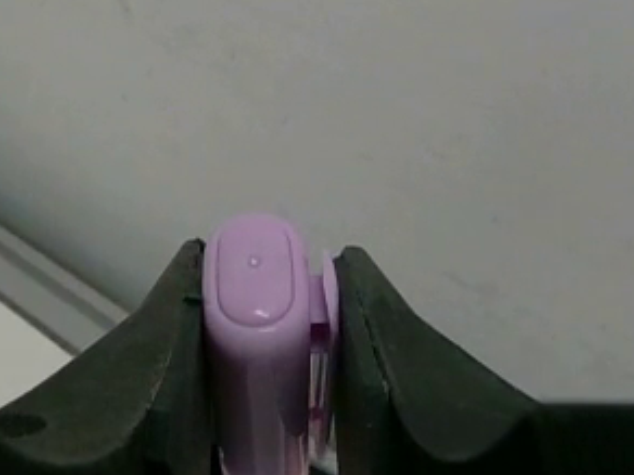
greater camera distance (the surface at x=352, y=161, the surface at x=27, y=417):
The surface at x=352, y=161
proximity winner the surface at x=296, y=222 vs the surface at x=552, y=280:
The surface at x=552, y=280
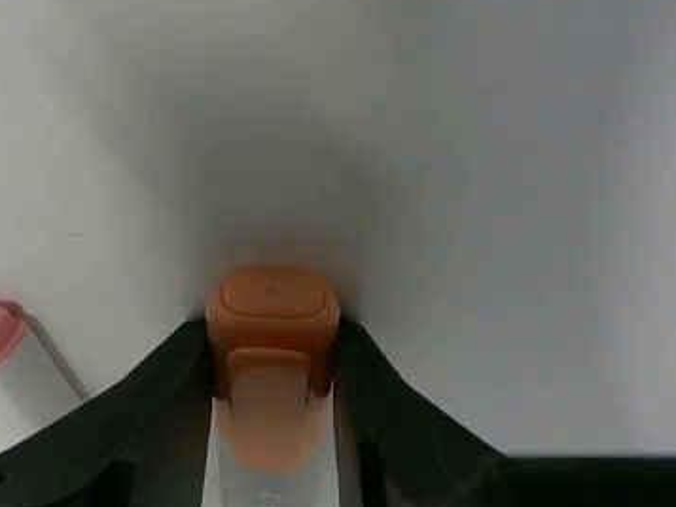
greater camera distance (the surface at x=622, y=422, the surface at x=606, y=12):
The surface at x=622, y=422
proximity winner the surface at x=642, y=4 vs the surface at x=216, y=207:
The surface at x=642, y=4
